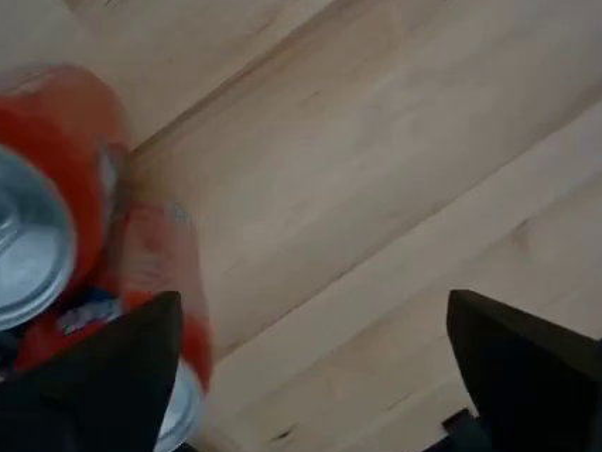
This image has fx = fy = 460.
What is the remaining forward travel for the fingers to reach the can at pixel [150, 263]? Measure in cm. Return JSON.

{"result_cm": 5.6}

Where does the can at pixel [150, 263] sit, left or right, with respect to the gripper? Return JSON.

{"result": "left"}

